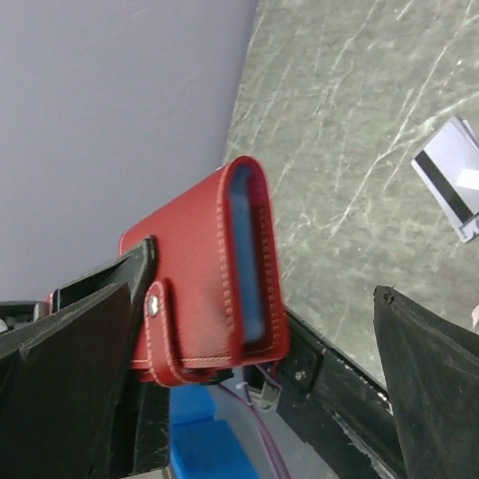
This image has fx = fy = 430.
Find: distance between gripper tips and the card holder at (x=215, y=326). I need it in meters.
I estimate 0.017 m.
